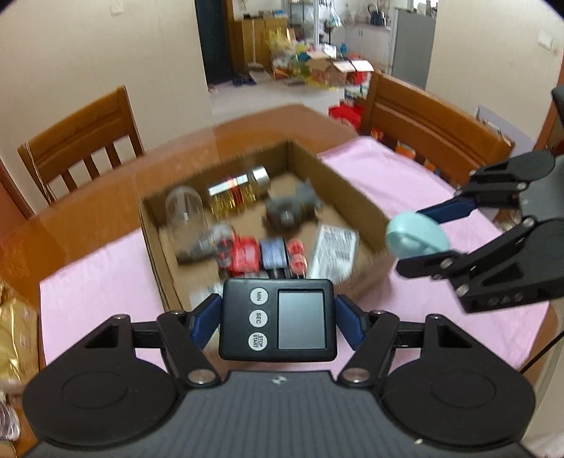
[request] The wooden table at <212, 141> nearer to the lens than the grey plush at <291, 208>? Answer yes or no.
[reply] no
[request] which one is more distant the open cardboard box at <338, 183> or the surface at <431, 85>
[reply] the surface at <431, 85>
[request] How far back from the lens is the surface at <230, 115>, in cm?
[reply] 234.9 cm
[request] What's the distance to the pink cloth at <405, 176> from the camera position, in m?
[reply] 0.442 m
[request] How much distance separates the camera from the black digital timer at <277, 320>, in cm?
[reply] 13.2 cm
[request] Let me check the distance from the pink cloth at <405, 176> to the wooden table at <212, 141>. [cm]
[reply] 41.5 cm
